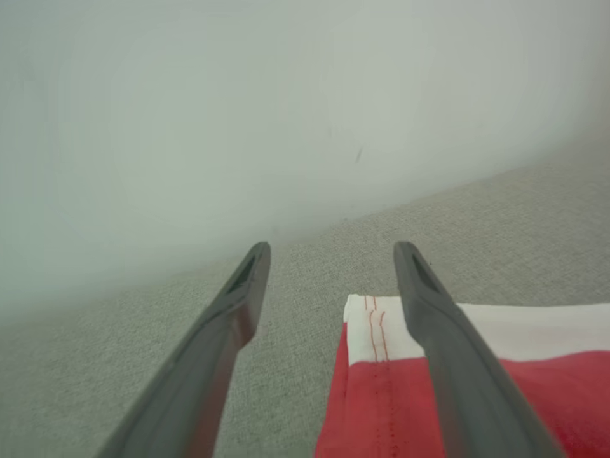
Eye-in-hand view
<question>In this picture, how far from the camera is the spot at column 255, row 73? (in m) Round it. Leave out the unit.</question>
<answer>0.32</answer>
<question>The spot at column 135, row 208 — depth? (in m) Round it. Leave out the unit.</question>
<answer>0.36</answer>
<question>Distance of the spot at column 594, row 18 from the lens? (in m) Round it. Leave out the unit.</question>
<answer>0.37</answer>
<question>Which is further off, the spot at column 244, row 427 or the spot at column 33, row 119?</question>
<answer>spot at column 33, row 119</answer>
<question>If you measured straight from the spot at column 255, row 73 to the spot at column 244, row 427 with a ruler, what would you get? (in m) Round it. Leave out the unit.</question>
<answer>0.31</answer>
